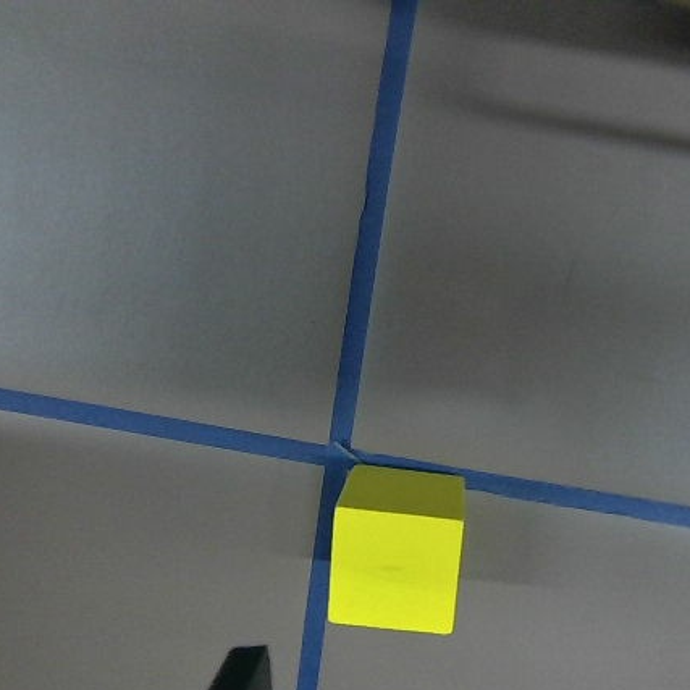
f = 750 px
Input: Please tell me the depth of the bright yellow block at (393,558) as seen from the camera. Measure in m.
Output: 0.294
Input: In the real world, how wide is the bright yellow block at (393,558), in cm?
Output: 5.1
